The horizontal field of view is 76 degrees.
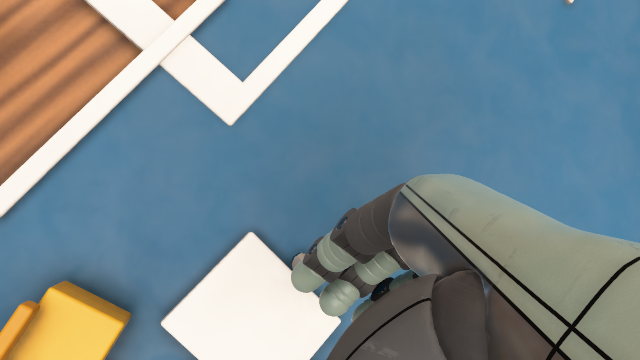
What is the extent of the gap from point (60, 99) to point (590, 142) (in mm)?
419

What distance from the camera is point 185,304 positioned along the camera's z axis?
0.857 feet

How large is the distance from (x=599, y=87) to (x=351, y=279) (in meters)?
0.307

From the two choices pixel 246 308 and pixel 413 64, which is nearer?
pixel 246 308

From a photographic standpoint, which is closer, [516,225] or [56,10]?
[516,225]

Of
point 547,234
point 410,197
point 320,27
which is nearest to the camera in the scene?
point 547,234

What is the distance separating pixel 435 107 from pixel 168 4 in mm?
212

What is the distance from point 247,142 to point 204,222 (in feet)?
0.204

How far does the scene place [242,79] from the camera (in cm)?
29.2

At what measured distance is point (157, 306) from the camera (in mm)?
267

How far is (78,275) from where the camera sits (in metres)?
0.257

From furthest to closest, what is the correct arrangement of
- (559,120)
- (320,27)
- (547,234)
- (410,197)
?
1. (559,120)
2. (320,27)
3. (410,197)
4. (547,234)

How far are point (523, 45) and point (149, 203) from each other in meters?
0.326

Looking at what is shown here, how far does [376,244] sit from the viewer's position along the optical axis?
178mm

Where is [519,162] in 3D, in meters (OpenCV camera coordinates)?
(0.166, -0.015, 0.345)

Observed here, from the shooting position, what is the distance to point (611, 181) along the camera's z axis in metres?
0.367

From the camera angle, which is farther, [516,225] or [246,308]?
[246,308]

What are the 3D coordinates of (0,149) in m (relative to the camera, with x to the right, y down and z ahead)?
(-0.199, -0.019, 0.257)

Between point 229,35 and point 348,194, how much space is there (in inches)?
5.58

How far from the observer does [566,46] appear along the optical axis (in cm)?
36.6

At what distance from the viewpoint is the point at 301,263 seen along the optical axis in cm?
22.8

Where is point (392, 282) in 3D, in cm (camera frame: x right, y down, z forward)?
(4.0, 5.7, 22.8)

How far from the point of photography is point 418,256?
12.2 cm
